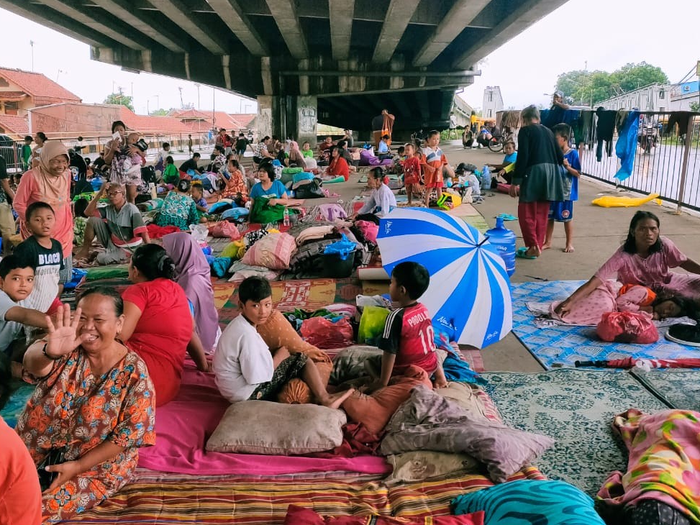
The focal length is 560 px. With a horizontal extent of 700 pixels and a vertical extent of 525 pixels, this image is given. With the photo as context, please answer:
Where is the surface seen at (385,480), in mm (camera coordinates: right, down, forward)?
(177, 1108, 2891)

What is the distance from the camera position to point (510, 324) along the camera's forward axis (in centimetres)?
421

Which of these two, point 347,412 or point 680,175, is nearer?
point 347,412

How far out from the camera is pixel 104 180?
37.4 ft

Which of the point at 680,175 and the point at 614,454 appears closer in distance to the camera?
the point at 614,454

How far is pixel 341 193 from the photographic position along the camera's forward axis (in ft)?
43.8

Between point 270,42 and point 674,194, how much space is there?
14196mm

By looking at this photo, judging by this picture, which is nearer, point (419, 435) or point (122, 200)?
point (419, 435)

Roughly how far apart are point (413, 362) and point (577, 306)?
2329mm

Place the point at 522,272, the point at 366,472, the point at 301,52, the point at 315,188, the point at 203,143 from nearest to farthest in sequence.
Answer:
the point at 366,472 < the point at 522,272 < the point at 315,188 < the point at 301,52 < the point at 203,143

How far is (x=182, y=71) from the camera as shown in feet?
66.8

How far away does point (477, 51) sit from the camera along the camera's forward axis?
61.1 feet

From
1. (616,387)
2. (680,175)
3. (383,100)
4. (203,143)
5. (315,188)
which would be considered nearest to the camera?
(616,387)

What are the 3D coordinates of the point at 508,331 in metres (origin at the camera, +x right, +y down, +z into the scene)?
(1.16, 0.50, 4.20)

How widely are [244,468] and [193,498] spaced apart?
31cm

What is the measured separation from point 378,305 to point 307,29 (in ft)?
52.7

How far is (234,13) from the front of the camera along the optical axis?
13.2m

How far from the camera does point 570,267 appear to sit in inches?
271

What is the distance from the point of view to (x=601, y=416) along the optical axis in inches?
143

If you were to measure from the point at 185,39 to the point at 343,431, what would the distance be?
18.8 metres

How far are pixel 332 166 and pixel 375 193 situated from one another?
7772 millimetres

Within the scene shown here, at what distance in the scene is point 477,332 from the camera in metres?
4.21

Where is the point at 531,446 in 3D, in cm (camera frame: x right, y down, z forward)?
(91, 93, 293)
